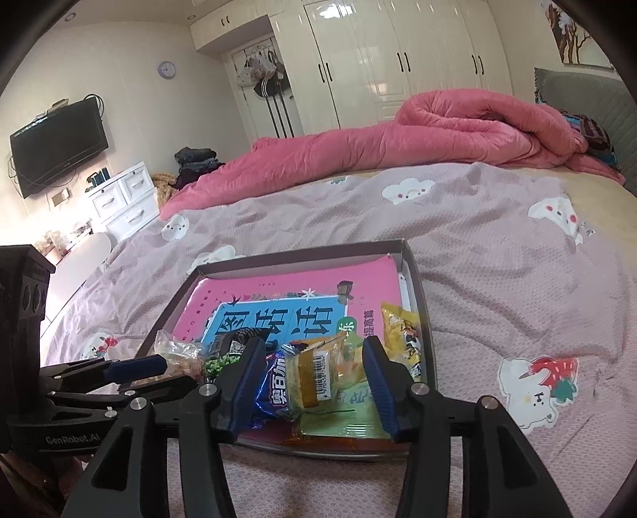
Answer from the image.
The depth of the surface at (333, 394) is 128 mm.
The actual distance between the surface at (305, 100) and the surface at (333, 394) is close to 2738 mm.
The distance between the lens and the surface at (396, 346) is 169 mm.
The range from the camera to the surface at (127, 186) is 1162 mm.
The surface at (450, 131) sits 540 mm from the camera.
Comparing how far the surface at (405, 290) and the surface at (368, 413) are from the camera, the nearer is the surface at (368, 413).
